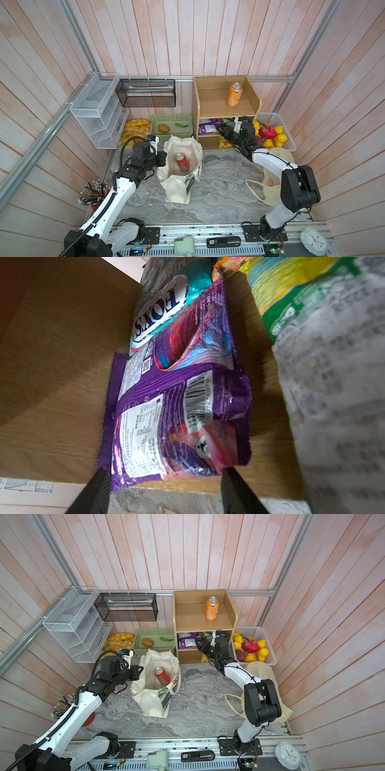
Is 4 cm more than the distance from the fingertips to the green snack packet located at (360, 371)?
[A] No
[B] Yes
[A]
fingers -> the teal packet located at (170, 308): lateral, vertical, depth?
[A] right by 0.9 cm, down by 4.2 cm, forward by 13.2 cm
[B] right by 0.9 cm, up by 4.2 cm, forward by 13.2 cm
[B]
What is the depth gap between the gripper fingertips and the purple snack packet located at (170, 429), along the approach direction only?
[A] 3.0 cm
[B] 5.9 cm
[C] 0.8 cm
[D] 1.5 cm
[A]
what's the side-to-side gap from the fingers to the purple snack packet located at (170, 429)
right by 0.5 cm
